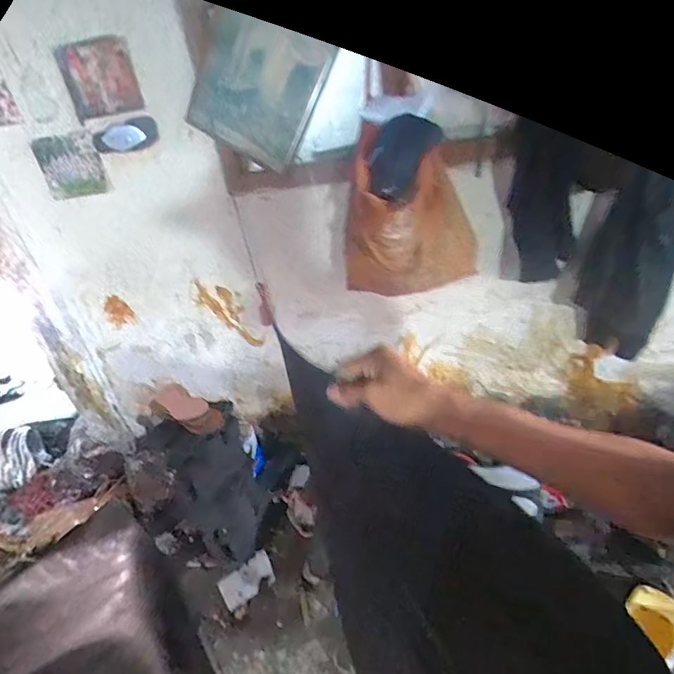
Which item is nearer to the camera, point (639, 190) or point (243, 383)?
point (639, 190)

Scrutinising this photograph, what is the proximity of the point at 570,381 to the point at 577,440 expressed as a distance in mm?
1152

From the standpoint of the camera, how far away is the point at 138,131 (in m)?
1.411

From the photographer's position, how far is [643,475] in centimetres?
40.0

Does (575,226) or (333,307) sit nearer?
(575,226)

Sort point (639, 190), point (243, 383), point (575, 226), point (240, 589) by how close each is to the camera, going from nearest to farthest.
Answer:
point (639, 190) → point (575, 226) → point (240, 589) → point (243, 383)

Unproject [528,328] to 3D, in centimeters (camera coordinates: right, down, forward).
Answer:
(60.3, -2.6, 136.3)

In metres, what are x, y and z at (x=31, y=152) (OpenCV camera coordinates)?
(-1.061, -0.641, 1.498)

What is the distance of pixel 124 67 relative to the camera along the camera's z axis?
1328mm

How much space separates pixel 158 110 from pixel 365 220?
831 mm

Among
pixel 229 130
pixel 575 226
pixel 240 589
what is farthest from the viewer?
pixel 240 589

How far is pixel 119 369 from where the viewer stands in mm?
1929

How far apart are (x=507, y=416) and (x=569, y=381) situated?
1.178m

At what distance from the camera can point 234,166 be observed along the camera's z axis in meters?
1.417

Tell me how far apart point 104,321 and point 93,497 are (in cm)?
76.4

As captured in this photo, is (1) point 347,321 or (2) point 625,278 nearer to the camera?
(2) point 625,278

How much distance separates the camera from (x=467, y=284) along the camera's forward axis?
4.210 feet

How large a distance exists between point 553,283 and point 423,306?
385 mm

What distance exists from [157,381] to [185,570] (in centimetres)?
77.7

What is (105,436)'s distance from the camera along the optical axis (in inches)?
78.00

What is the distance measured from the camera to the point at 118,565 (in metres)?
1.593

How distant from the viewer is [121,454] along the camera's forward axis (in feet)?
6.446

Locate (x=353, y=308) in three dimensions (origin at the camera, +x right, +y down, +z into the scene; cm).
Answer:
(5.6, -9.6, 145.5)
